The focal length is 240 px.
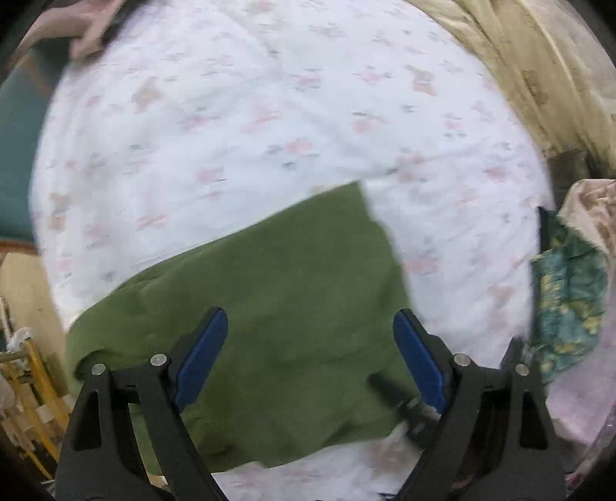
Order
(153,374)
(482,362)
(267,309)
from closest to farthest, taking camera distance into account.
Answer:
(153,374) < (267,309) < (482,362)

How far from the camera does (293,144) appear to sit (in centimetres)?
25.1

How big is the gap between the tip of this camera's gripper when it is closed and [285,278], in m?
0.068

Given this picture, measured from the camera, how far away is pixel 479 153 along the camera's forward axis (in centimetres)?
25.8

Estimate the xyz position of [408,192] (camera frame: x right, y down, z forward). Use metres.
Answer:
(0.114, -0.063, 0.252)

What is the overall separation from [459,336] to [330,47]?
440mm

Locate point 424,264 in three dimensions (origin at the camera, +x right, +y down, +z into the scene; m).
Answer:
(0.131, 0.019, 0.248)

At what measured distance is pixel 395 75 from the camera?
0.852ft

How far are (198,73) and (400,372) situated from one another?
44.8 centimetres

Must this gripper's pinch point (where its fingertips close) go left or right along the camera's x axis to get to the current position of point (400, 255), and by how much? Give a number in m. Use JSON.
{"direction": "right", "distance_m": 0.100}

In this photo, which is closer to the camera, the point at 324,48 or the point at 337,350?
the point at 337,350

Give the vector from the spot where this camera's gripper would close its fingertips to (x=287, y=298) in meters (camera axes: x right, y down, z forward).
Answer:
(-0.018, 0.007, 0.064)

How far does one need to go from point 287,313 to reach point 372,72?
327mm

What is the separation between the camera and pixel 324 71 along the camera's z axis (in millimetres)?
255

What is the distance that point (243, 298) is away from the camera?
0.617 feet

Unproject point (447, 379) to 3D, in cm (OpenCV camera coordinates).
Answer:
(4.8, 4.5, 6.2)

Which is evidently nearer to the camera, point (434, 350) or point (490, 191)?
point (434, 350)

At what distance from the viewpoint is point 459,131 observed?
258mm

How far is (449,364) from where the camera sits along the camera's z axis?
6.9 cm

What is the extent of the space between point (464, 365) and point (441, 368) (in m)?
0.011

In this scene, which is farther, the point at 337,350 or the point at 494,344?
the point at 494,344

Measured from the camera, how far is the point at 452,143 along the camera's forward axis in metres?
0.256

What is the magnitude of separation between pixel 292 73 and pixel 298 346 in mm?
324

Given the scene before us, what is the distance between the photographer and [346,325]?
0.199 m

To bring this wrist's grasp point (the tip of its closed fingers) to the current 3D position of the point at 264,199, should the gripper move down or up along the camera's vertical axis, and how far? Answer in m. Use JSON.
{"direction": "up", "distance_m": 0.086}

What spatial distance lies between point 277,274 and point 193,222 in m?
0.121

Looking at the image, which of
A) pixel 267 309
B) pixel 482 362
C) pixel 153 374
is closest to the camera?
pixel 153 374
